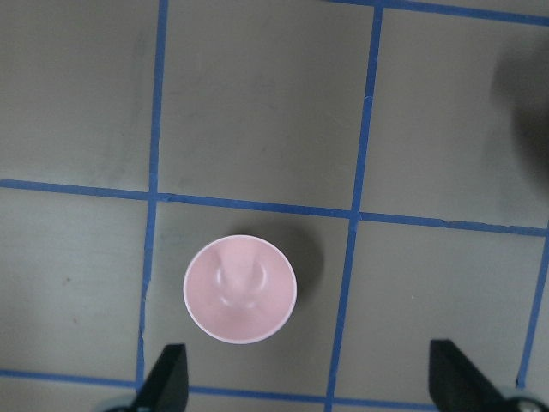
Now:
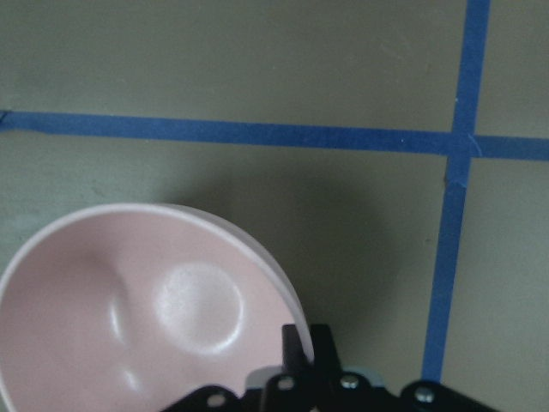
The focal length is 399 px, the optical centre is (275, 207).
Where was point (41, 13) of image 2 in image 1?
[192, 157]
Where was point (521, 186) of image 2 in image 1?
[378, 231]
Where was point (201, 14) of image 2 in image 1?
[256, 161]
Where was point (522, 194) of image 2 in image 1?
[378, 234]
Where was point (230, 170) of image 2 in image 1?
[264, 221]
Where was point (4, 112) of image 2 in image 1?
[172, 194]
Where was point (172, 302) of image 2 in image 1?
[239, 274]
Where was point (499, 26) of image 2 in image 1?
[369, 172]
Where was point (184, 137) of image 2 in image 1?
[247, 208]
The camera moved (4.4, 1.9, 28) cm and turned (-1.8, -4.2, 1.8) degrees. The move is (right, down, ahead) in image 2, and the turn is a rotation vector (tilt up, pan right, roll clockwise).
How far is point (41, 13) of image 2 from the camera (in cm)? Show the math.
Match in image 1: (192, 157)
Lens distortion: small
Corrected for the turn = (192, 157) rotated by (1.8, 4.2, -1.8) degrees = (220, 147)
Shift in x = 220 − 41 = 179 px
Pixels from centre = 220 − 275 = -55 px
Depth = (focal length × move right − pixels from centre × move ahead) / shift = (399 × 4.4 − (-55) × 28) / 179 = (1755.6 − (-1540)) / 179 = 3295.6 / 179 = 18.4 cm
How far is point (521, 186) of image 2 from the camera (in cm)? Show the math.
Match in image 1: (378, 231)
Lens distortion: small
Corrected for the turn = (378, 231) rotated by (1.8, 4.2, -1.8) degrees = (410, 215)
Shift in x = 410 − 521 = -111 px
Pixels from centre = 410 − 275 = 135 px
Depth = (focal length × move right − pixels from centre × move ahead) / shift = (399 × 4.4 − 135 × 28) / (-111) = (1755.6 − 3780) / (-111) = -2024.4 / (-111) = 18.2 cm
